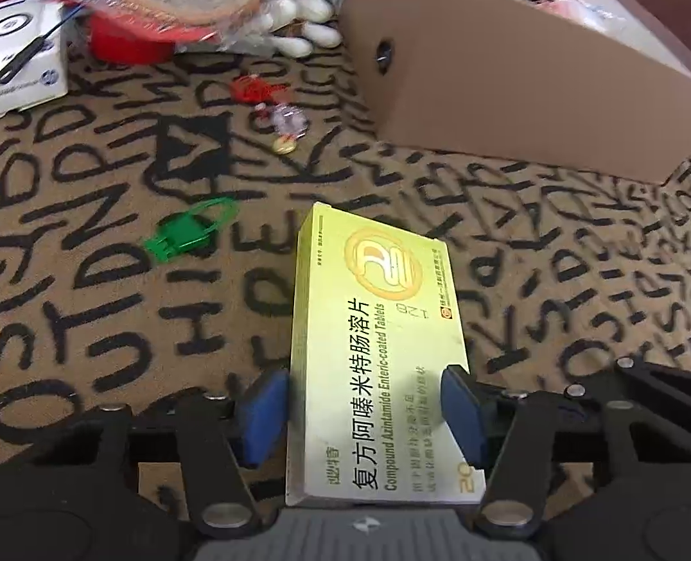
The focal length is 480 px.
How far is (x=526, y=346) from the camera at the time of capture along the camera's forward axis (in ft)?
0.730

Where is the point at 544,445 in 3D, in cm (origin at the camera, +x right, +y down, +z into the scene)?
(3.6, 3.0, 7.7)

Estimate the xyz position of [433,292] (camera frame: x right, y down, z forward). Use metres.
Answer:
(0.033, 0.005, 0.177)

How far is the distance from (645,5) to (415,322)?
2.065ft

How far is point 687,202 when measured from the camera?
14.87 inches

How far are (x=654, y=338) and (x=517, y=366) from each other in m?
0.119

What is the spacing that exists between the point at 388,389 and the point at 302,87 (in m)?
0.230

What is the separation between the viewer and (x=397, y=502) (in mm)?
127

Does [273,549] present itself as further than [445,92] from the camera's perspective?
No

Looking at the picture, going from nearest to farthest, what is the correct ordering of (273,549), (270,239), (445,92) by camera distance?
(273,549)
(270,239)
(445,92)

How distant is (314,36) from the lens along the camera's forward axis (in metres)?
0.335

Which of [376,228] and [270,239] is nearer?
[376,228]

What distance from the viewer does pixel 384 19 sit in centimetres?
27.4

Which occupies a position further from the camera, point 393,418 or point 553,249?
point 553,249

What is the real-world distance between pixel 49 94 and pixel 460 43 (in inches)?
9.44

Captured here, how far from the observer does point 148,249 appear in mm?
202

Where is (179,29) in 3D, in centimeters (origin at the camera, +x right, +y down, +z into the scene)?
(-7.9, -11.5, 19.1)

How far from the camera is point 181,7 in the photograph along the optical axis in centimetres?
21.9

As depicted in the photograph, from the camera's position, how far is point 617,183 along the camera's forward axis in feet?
1.172

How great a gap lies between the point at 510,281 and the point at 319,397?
0.147 m

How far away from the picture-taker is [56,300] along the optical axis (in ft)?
0.575

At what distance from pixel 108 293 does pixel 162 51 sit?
0.188 metres

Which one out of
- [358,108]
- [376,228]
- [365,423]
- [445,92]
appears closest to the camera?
[365,423]
